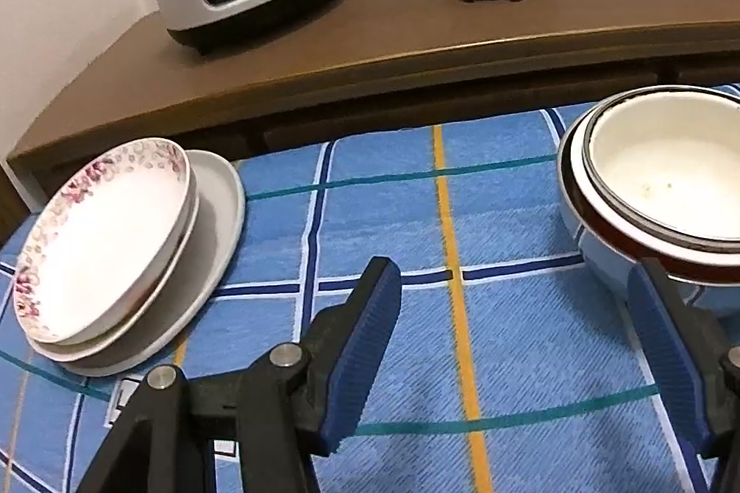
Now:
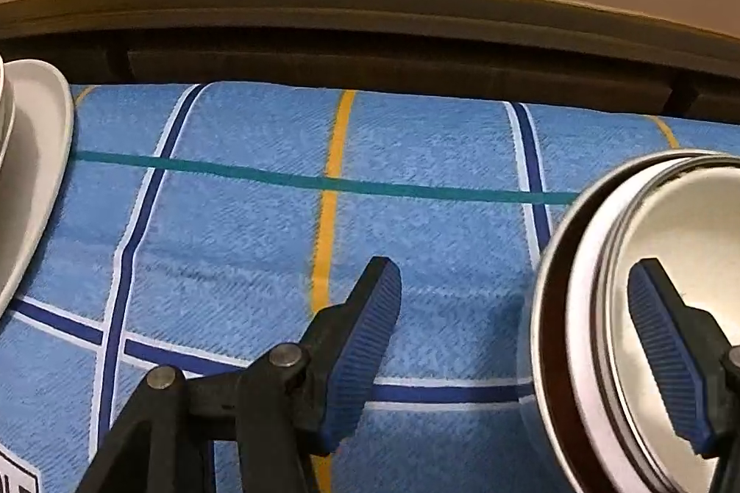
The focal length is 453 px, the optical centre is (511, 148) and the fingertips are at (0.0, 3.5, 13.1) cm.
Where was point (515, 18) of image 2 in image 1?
[532, 53]
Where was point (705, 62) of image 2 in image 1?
[677, 47]
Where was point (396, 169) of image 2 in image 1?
[478, 156]
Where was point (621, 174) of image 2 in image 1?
[589, 114]
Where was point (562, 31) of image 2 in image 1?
[566, 53]
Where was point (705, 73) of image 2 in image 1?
[681, 55]
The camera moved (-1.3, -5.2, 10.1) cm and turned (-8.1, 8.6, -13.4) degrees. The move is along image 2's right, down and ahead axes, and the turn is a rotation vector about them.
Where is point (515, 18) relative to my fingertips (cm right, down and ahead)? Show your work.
In image 1: (532, 53)
Lens distortion: small
Corrected for the turn = (532, 53) rotated by (8.1, -8.6, 13.4) degrees = (494, -16)
Parallax in y = -16 - 18 = -34 px
Pixels from centre = -16 - 148 = -164 px
Depth = (focal length * move down - pixels from centre * move ahead) / parallax = (453 * (-5.2) - (-164) * 10.1) / (-34) = (-2355.6 - (-1656.4)) / (-34) = -699.2 / (-34) = 20.6 cm
Right of the camera: about 0.2 cm
Down from the camera: about -6.1 cm
From the fingertips = (right, down, depth) - fingertips = (0.2, -6.1, 20.6) - (0.0, 3.5, 13.1) = (0.2, -9.6, 7.5) cm
Is that point where the fingertips would close? no
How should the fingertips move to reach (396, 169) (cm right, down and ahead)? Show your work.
In image 1: (478, 156)
Lens distortion: small
Corrected for the turn = (478, 156) rotated by (8.1, -8.6, 13.4) degrees = (415, 75)
Parallax in y = 75 - 169 = -94 px
Pixels from centre = 75 - 148 = -73 px
Depth = (focal length * move down - pixels from centre * move ahead) / parallax = (453 * (-5.2) - (-73) * 10.1) / (-94) = (-2355.6 - (-737.3)) / (-94) = -1618.3 / (-94) = 17.2 cm
Right of the camera = (x - centre x) * depth / focal length = (396 - 511) * 17.2 / 453 = -4.4 cm
Down from the camera = (y - centre y) * depth / focal length = (169 - 148) * 17.2 / 453 = 0.8 cm
From the fingertips = (right, down, depth) - fingertips = (-4.4, 0.8, 17.2) - (0.0, 3.5, 13.1) = (-4.4, -2.7, 4.1) cm
Is that point where the fingertips would close? no
